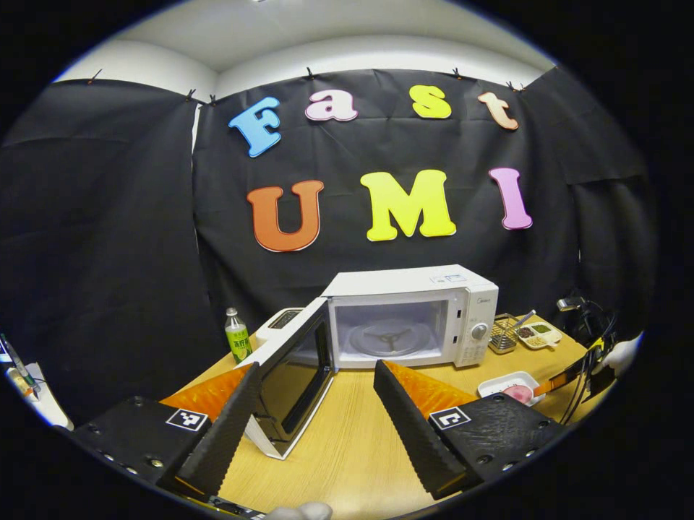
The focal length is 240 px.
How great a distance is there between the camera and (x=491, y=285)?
0.418 metres

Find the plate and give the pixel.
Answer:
(510, 381)

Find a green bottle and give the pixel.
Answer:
[237, 336]

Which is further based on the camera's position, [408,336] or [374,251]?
[374,251]

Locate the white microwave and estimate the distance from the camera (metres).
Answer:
(412,318), 0.637 metres

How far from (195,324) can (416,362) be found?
79.5cm

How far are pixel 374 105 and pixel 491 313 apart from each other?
936 mm

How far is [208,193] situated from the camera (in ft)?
2.473

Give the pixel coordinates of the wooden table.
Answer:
[361,440]

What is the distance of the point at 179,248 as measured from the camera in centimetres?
69.6

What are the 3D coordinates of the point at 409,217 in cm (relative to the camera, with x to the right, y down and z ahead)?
(22.8, -17.3, 80.4)

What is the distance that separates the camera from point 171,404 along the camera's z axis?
6.3 cm

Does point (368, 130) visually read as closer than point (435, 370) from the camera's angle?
No

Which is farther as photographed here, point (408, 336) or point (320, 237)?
point (320, 237)

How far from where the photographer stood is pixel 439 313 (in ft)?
1.662

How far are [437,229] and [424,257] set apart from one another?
0.127 m

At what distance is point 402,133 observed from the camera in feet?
2.517

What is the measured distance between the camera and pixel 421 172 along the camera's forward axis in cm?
78.2

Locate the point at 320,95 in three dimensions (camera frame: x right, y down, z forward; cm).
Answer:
(-8.8, -81.0, 75.6)

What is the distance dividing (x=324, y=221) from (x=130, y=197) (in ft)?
2.450

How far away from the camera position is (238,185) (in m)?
0.796

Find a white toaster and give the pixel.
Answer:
(282,321)
